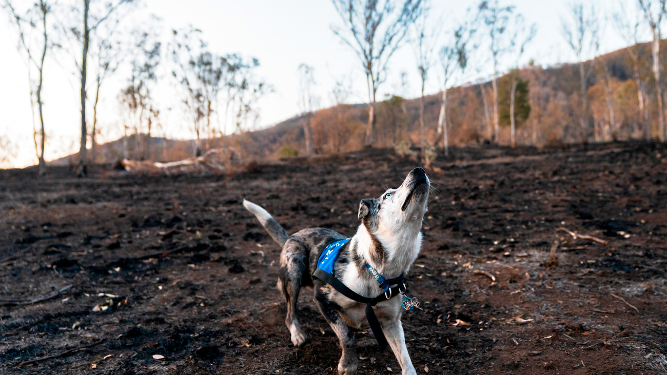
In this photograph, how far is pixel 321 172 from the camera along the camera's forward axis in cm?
1755

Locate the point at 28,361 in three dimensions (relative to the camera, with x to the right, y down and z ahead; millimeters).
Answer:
(-2461, 1406, 2945)

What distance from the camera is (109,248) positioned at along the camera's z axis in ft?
20.0

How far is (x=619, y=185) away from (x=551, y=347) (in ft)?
29.0

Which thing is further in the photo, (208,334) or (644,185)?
(644,185)

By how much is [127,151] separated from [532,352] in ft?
169

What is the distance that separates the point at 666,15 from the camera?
2239 centimetres

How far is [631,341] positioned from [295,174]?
15.1 meters

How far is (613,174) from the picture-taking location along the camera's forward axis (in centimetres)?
1133

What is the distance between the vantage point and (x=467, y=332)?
11.5 ft

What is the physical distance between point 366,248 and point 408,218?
0.44m

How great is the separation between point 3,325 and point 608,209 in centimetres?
985

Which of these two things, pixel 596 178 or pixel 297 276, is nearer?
pixel 297 276

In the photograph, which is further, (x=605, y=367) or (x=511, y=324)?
(x=511, y=324)

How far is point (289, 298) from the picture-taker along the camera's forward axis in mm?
3439

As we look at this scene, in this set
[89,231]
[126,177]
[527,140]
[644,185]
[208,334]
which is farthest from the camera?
[527,140]

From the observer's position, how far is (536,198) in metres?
9.07

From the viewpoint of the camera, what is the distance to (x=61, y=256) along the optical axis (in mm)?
5621

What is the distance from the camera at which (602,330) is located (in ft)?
10.6

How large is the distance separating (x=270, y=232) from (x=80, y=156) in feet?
60.7

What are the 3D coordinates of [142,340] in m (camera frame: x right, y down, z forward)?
(-1.76, 1.41, 3.36)

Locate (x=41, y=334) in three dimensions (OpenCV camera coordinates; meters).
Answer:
(-2.73, 1.38, 3.40)

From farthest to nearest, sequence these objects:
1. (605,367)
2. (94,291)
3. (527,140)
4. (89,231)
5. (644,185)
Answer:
(527,140) → (644,185) → (89,231) → (94,291) → (605,367)
